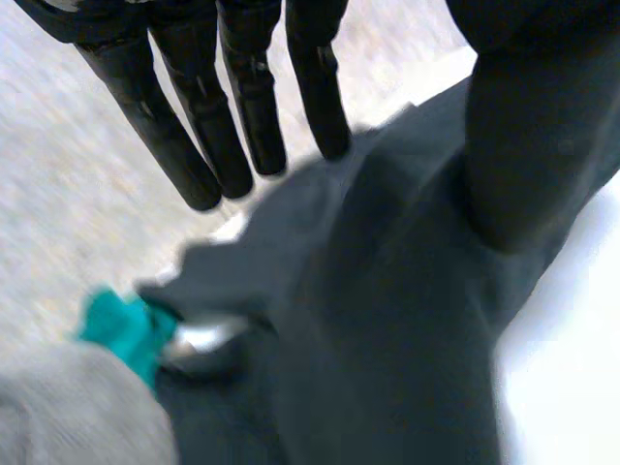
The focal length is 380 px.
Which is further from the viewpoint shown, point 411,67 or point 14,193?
point 411,67

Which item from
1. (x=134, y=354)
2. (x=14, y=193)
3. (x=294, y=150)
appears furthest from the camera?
(x=294, y=150)

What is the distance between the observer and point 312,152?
2.361ft

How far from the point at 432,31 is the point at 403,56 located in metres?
0.106

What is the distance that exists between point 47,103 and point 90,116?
1.94 inches

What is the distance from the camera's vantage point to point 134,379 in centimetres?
24.5

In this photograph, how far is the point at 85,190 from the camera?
0.530 m

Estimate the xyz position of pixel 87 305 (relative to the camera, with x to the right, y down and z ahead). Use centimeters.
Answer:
(-19.4, 6.1, 32.8)

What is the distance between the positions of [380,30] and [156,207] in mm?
556

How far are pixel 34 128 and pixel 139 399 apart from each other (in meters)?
0.435

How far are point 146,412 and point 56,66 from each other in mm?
483

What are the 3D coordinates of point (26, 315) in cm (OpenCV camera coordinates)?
(-38.6, 10.8, 51.1)

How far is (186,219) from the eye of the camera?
0.609m

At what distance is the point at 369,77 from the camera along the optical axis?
0.764 meters

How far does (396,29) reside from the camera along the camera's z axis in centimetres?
78.1

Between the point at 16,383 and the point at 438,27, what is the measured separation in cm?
94.5

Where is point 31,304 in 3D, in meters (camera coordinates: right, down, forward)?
(-0.380, 0.094, 0.513)

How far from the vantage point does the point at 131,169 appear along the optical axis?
556mm

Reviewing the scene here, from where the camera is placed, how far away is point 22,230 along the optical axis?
49.9cm

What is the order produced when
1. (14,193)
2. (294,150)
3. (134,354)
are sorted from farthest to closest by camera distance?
(294,150)
(14,193)
(134,354)

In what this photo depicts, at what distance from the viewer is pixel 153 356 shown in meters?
0.310

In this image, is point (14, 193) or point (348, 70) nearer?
point (14, 193)

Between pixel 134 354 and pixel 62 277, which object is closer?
pixel 134 354
